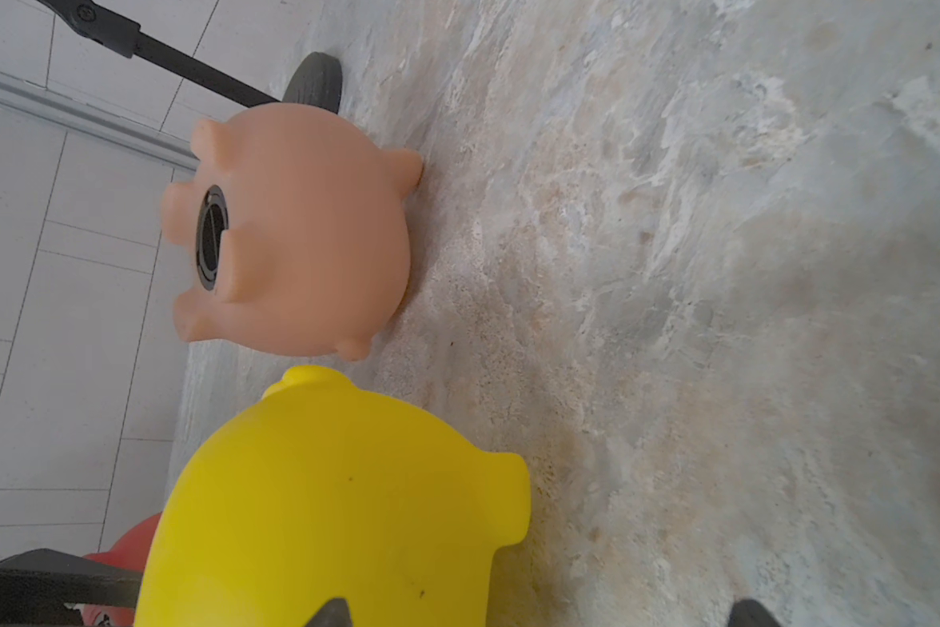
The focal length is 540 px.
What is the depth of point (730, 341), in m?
0.155
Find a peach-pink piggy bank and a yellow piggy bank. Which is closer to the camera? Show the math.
Peach-pink piggy bank: pixel (287, 215), depth ≈ 22.9 cm
Yellow piggy bank: pixel (335, 495), depth ≈ 14.3 cm
Depths: 14.3 < 22.9
Closer to the camera: yellow piggy bank
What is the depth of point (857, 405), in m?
0.129
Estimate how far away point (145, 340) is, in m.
0.756
